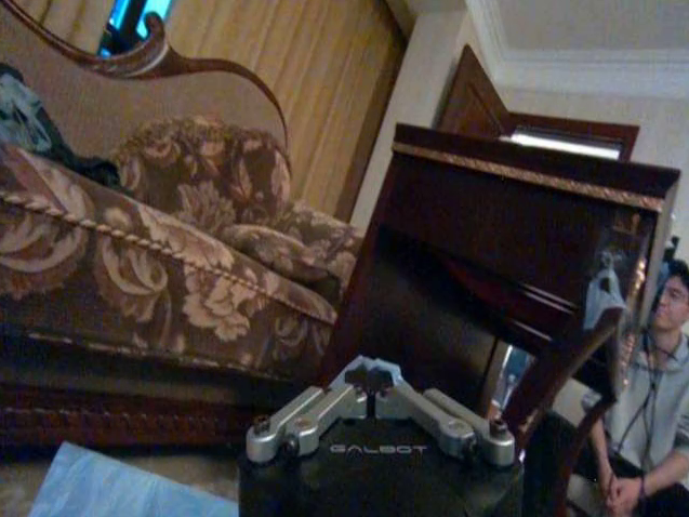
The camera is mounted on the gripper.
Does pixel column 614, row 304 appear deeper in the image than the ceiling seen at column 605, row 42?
no

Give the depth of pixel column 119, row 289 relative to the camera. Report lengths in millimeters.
~673 mm

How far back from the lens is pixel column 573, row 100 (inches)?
~112.6 in

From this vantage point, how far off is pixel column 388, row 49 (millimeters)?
~3419 mm

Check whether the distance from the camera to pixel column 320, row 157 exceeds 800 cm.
no

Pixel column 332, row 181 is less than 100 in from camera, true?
no

